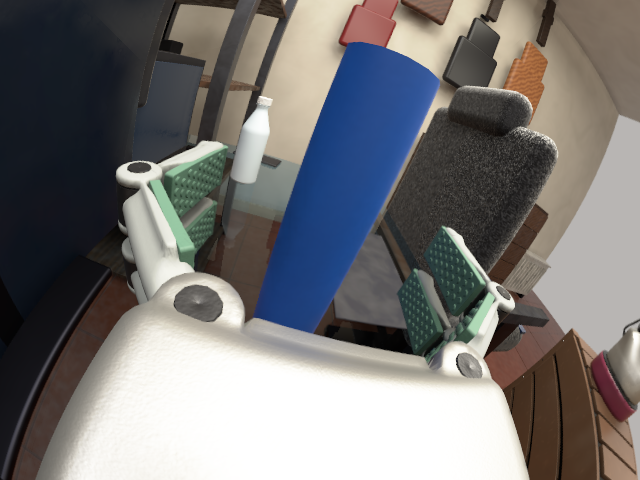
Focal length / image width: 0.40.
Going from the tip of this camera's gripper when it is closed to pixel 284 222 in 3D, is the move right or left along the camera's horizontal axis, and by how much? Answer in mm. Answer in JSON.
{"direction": "left", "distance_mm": 19}

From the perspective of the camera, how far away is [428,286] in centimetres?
12.7

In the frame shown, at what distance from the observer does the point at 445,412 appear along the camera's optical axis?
3.2 cm

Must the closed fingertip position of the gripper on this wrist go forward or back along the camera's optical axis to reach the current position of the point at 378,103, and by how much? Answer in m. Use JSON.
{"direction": "back", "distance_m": 0.047}

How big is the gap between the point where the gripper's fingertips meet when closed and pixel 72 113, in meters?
0.296

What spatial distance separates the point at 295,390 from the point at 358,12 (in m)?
1.819

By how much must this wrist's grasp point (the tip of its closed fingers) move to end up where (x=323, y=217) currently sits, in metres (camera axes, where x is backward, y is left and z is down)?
(0.022, 0.001, -0.004)

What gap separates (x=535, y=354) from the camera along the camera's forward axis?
5.597ft

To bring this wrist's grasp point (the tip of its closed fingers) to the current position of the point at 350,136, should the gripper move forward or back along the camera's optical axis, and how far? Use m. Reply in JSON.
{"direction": "back", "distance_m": 0.039}

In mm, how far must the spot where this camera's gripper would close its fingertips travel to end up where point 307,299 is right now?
38

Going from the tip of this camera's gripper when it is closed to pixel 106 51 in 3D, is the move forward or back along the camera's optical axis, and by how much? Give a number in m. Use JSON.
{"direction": "forward", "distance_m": 0.032}

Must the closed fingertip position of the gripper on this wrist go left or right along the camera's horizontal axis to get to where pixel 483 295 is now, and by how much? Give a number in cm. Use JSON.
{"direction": "right", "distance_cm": 6.3}

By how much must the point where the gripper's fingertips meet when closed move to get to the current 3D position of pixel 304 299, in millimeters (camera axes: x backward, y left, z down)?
(-2, 10, 37)

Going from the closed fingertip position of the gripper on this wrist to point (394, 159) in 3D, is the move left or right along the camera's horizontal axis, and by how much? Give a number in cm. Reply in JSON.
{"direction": "right", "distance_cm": 2.8}

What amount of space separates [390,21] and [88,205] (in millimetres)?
1786

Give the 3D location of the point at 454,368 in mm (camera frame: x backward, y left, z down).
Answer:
(-44, -28, 27)

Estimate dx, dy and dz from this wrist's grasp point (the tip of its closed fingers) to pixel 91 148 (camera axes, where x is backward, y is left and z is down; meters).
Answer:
(-0.085, 0.285, -0.107)

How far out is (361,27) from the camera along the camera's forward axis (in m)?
1.194

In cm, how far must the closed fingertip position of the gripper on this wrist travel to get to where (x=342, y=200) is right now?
3.0

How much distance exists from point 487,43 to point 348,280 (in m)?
2.026
